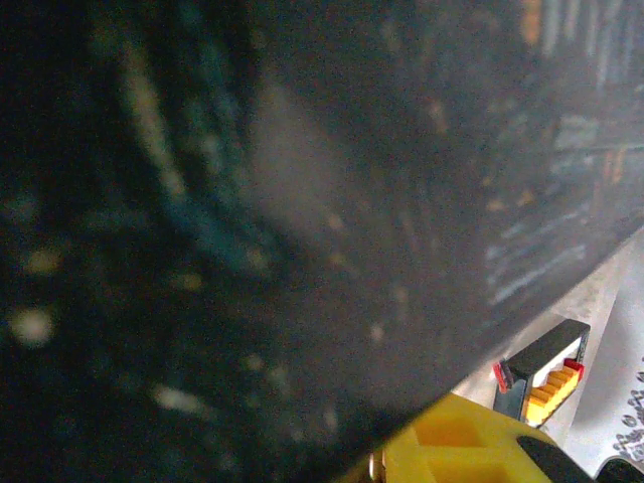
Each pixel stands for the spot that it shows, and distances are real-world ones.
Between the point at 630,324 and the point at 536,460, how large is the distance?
0.641 meters

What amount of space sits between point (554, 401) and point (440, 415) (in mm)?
298

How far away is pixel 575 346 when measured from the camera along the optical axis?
0.334 metres

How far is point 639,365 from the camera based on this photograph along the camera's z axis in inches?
20.58

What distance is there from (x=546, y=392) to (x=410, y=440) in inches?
11.49

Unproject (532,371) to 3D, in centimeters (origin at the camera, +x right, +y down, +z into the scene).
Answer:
(15.1, 9.1, 27.5)

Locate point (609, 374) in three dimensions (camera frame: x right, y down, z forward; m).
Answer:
(0.402, 0.183, 0.538)

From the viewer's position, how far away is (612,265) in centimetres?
44.9

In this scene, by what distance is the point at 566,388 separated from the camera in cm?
31.1

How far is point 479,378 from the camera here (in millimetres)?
258

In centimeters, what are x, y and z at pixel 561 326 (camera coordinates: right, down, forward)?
(21.5, 7.5, 34.5)

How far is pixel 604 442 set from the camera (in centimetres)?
51.4

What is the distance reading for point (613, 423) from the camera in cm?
51.6

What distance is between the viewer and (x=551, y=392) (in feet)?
0.964

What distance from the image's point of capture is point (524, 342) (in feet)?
0.983
